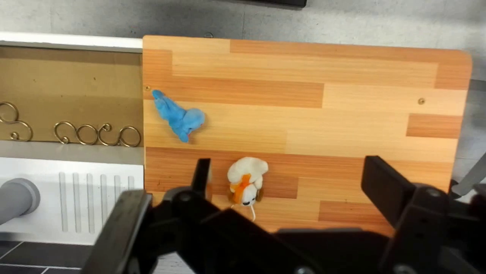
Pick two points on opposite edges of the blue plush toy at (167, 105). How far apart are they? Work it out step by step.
Actual span ≈ 6.6 cm
Edge pixels: (152, 93), (195, 129)
Apparent span = √((195 - 152)² + (129 - 93)²) = 56 px
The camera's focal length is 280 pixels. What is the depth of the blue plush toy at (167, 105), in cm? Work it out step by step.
Distance = focal length × actual span / apparent span = 280 × 6.6 / 56 = 33.0 cm
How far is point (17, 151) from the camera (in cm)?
40.3
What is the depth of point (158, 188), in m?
0.37
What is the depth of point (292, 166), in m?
0.37
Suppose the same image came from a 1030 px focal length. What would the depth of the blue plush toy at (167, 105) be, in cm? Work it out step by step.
Distance = focal length × actual span / apparent span = 1030 × 6.6 / 56 = 121.4 cm
